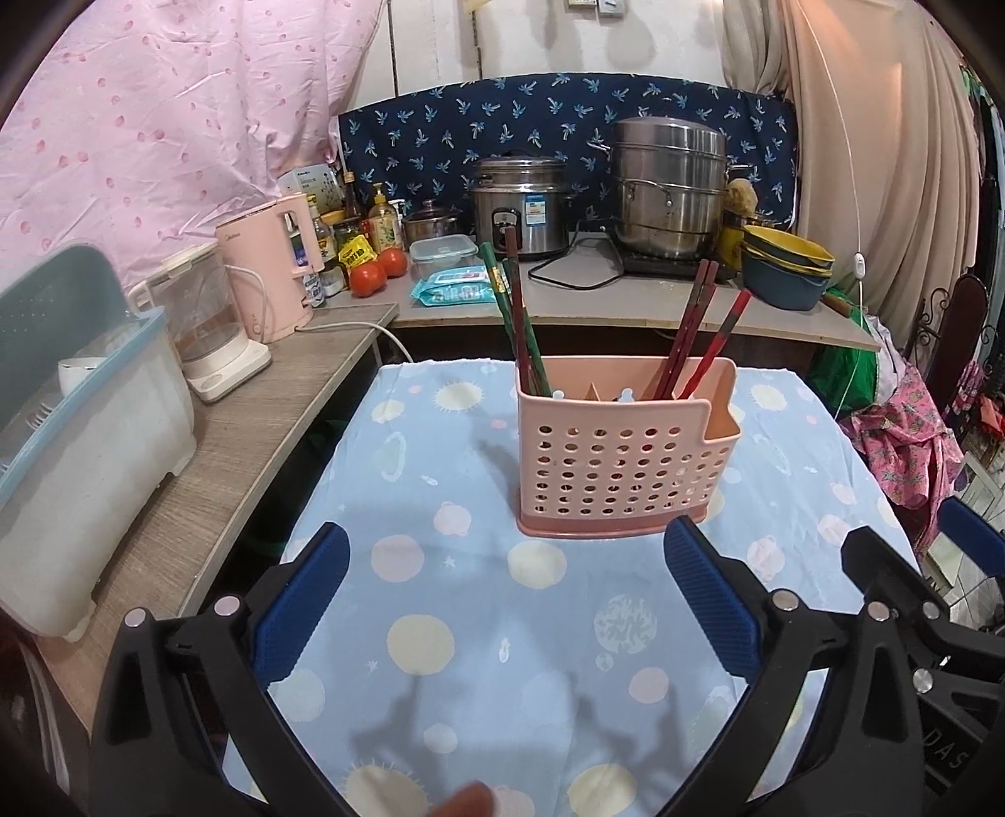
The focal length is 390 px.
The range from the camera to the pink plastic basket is 27.5 centimetres.
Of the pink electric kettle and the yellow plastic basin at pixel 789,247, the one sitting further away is the yellow plastic basin.
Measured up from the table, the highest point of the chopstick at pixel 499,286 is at 22.0 centimetres.
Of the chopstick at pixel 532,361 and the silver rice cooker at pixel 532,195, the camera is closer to the chopstick.
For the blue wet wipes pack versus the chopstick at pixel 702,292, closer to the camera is the chopstick.
